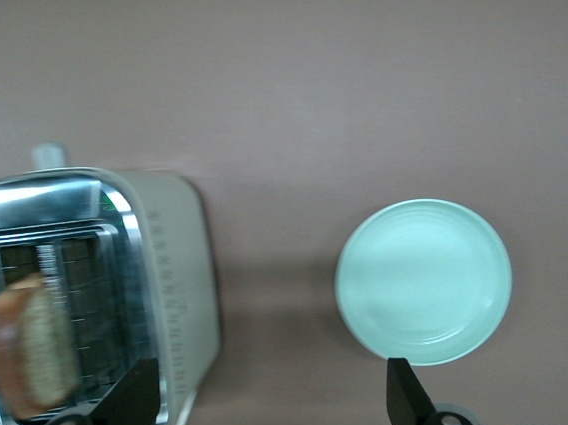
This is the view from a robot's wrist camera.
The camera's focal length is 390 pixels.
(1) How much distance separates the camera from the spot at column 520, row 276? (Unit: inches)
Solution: about 18 inches
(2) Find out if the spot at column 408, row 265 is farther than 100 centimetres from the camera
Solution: no
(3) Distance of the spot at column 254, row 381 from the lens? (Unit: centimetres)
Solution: about 49 centimetres
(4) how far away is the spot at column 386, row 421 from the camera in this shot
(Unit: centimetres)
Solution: about 48 centimetres
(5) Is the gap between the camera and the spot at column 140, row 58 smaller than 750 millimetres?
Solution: yes
